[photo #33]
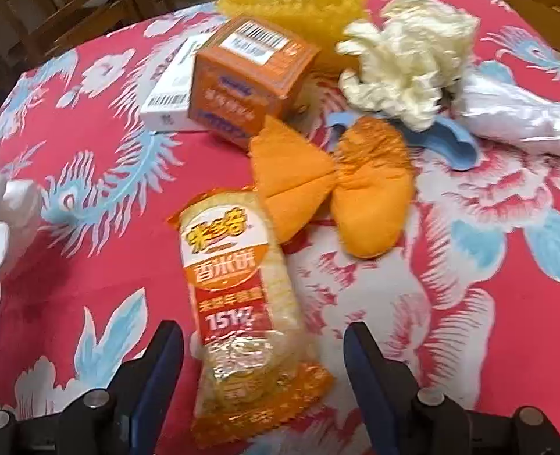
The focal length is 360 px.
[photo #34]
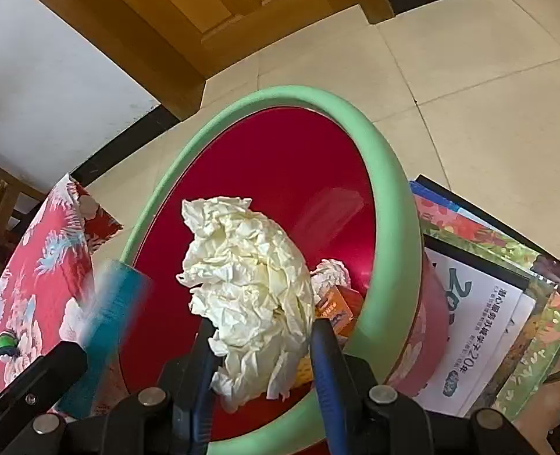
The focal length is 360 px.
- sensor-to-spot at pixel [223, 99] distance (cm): 137.0
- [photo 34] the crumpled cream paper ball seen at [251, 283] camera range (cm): 11.5
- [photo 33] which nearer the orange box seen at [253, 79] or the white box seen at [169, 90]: orange box
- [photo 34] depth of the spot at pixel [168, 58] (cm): 134.5
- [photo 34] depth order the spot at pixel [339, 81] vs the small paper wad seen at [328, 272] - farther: spot at pixel [339, 81]
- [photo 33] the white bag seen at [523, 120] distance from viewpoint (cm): 13.6
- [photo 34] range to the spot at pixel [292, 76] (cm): 119.3
